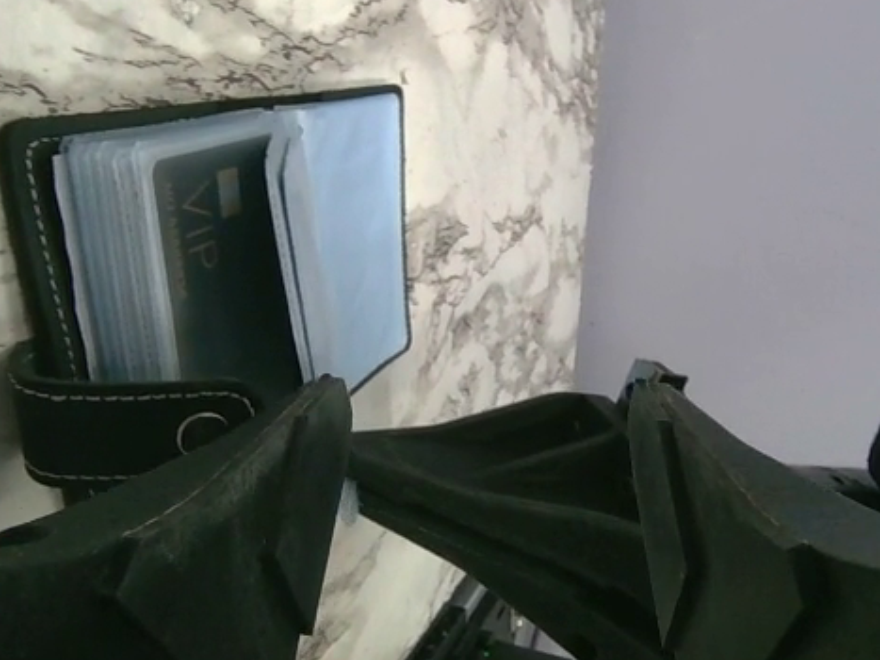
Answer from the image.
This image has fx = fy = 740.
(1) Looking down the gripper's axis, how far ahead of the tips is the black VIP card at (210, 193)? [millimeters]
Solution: 45 millimeters
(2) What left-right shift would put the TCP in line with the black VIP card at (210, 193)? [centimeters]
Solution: left: 6.3 centimeters
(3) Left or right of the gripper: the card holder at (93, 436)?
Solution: left
